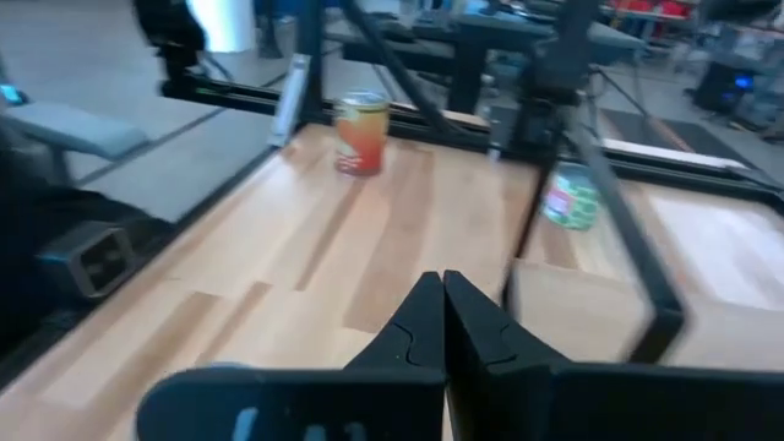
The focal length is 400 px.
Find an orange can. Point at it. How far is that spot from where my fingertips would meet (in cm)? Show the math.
Where the fingertips would meet: pixel (434, 292), depth ≈ 10.9 cm
Orange can: pixel (363, 105), depth ≈ 48.7 cm
Ahead = object depth − fingertip depth = 48.7 − 10.9 = 37.8 cm
Right of the fingertips ≈ -5.1 cm
Down from the fingertips ≈ -16.3 cm
Distance = √(ahead² + right² + down²) = √(37.8² + (-5.1)² + (-16.3)²) = 41.5 cm
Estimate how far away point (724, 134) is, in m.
3.976
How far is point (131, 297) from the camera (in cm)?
32.4
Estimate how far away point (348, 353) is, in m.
0.303
